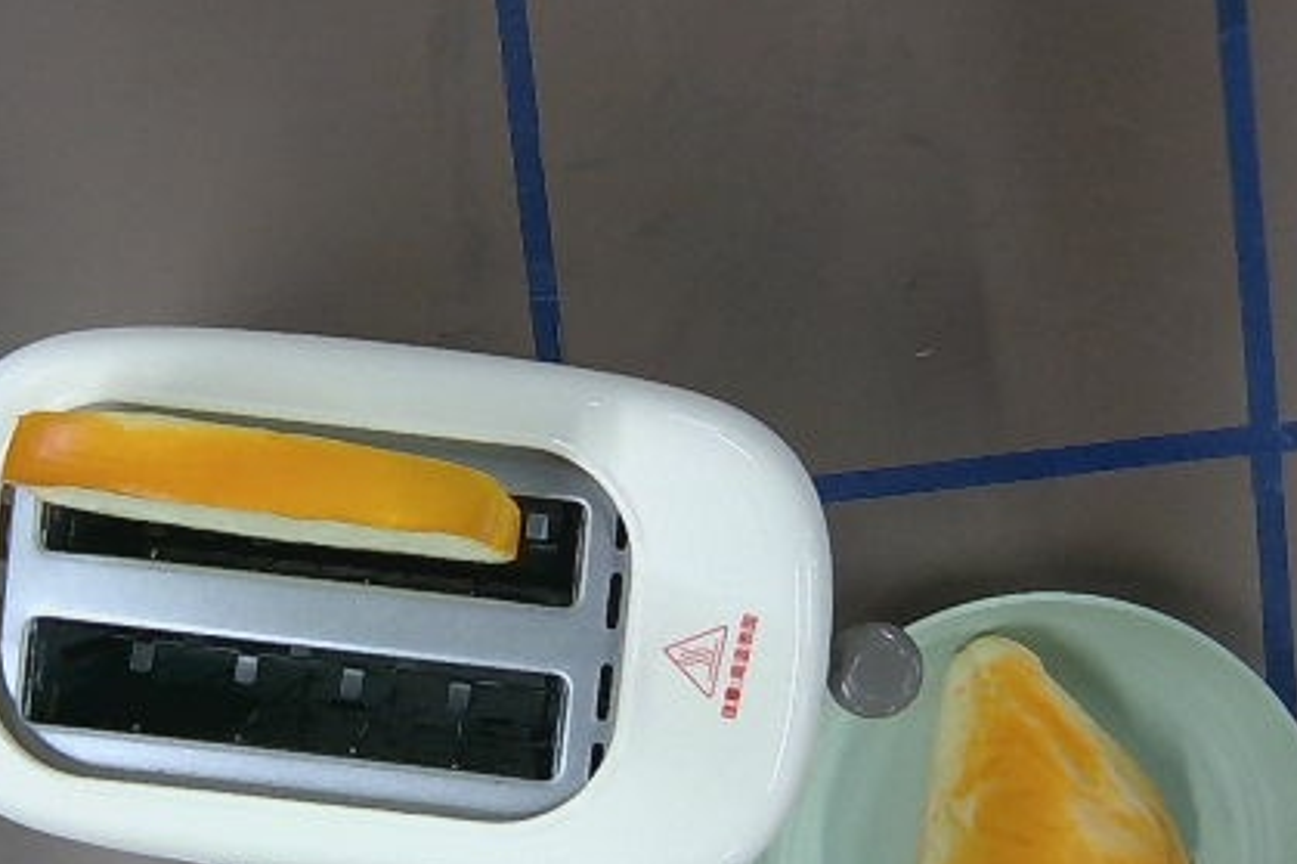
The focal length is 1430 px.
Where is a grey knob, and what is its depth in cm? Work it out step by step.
Location: (874, 673)
Edges: (877, 624), (877, 716)
Apparent size = 716 − 624 = 92 px
Physical size ≈ 2.4 cm
Distance from the camera = focal length × physical size / apparent size = 1430 × 2.4 / 92 = 37.3 cm
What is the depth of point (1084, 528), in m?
0.50
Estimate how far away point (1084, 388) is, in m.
0.49
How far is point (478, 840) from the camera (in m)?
0.34
